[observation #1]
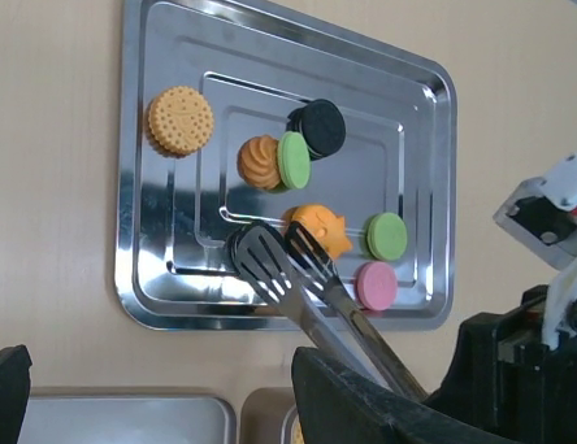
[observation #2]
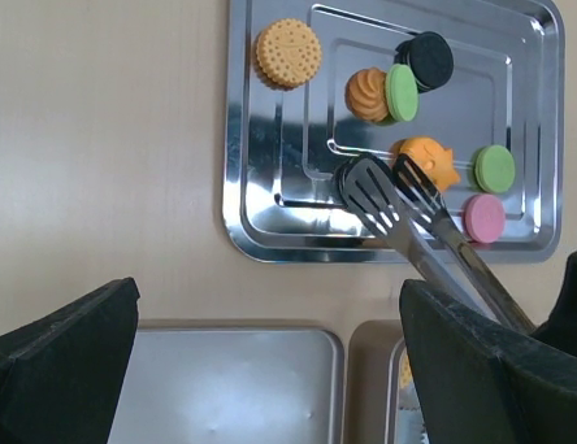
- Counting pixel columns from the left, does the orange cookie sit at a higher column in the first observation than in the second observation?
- No
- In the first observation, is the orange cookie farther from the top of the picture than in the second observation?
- Yes
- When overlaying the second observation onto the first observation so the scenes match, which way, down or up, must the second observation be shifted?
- Down
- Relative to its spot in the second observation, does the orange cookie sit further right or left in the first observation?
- Left
